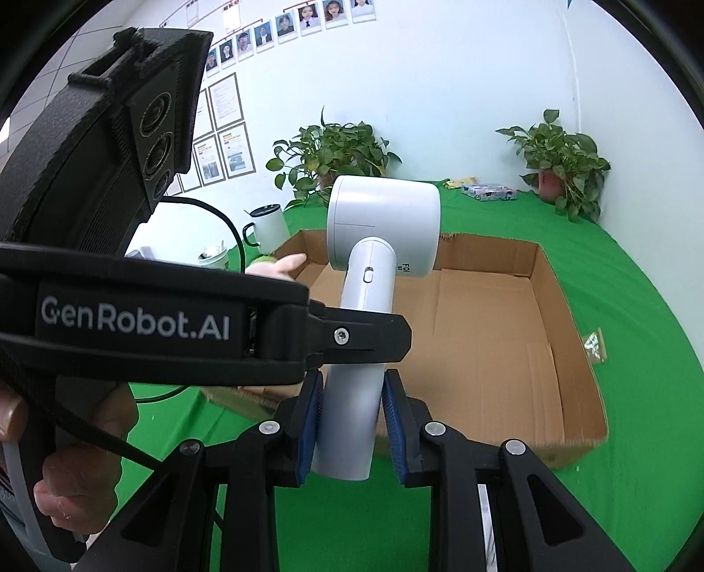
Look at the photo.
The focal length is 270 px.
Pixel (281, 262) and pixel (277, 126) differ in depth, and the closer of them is pixel (281, 262).
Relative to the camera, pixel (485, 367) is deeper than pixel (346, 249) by 18 centimetres.
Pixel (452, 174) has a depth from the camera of 109 centimetres.
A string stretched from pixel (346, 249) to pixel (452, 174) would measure 121 centimetres.
